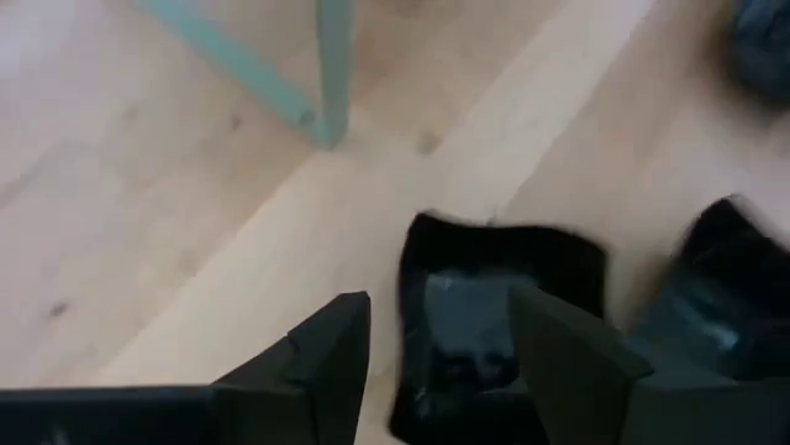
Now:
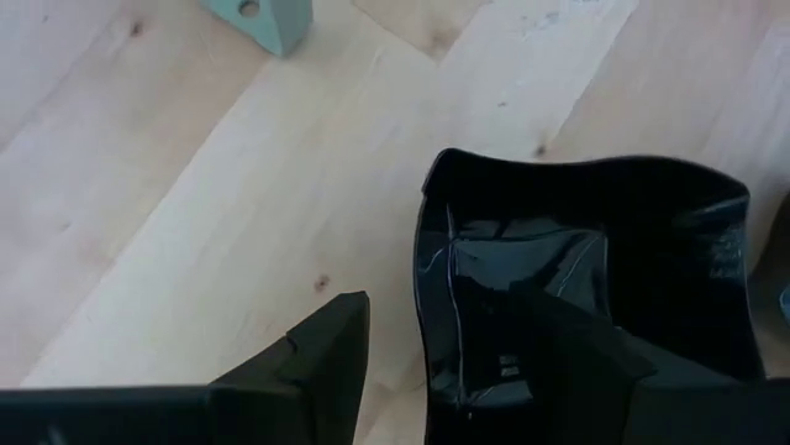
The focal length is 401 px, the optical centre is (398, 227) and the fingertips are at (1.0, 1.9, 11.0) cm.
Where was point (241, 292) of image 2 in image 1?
[280, 305]
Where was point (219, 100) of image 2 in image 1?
[281, 174]
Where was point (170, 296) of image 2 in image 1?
[231, 302]
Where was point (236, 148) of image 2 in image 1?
[289, 206]
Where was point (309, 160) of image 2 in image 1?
[337, 218]
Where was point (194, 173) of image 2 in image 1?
[258, 220]
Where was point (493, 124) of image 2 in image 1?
[462, 198]
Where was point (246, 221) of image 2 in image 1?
[289, 257]
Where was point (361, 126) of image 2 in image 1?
[373, 197]
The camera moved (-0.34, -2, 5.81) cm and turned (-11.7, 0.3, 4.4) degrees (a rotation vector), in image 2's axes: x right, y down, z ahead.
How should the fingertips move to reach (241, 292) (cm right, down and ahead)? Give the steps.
Same point in image 1: (280, 305)
Lens distortion: small
Corrected for the turn = (280, 305) rotated by (11.7, -0.3, -4.4) degrees = (283, 231)
Parallax in y = 231 − 292 = -61 px
Pixels from centre = 231 − 227 = 4 px
Depth = (focal length × move down − pixels from centre × move ahead) ÷ parallax = (401 × (-2) − 4 × 5.81) ÷ (-61) = (-802 − 23.24) ÷ (-61) = -825.24 ÷ (-61) = 13.5 cm
Right of the camera = (x − centre x) × depth ÷ focal length = (241 − 398) × 13.5 ÷ 401 = -5.3 cm
Down from the camera = (y − centre y) × depth ÷ focal length = (292 − 227) × 13.5 ÷ 401 = 2.2 cm
Offset = (right, down, depth) − fingertips = (-5.3, 2.2, 13.5) − (1.0, 1.9, 11.0) = (-6.3, 0.3, 2.5) cm
Between the fingers? no
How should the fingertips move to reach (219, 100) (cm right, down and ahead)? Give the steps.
Same point in image 1: (281, 174)
Lens distortion: small
Corrected for the turn = (281, 174) rotated by (11.7, -0.3, -4.4) degrees = (266, 97)
Parallax in x = 266 − 219 = 47 px
Pixels from centre = 266 − 398 = -132 px
Depth = (focal length × move right − pixels from centre × move ahead) ÷ parallax = (401 × (-0.34) − (-132) × 5.81) ÷ 47 = (-136.34 − (-766.92)) ÷ 47 = 630.58 ÷ 47 = 13.4 cm
Right of the camera = (x − centre x) × depth ÷ focal length = (219 − 398) × 13.4 ÷ 401 = -6.0 cm
Down from the camera = (y − centre y) × depth ÷ focal length = (100 − 227) × 13.4 ÷ 401 = -4.2 cm
Offset = (right, down, depth) − fingertips = (-6.0, -4.2, 13.4) − (1.0, 1.9, 11.0) = (-7.0, -6.1, 2.4) cm
Between the fingers? no
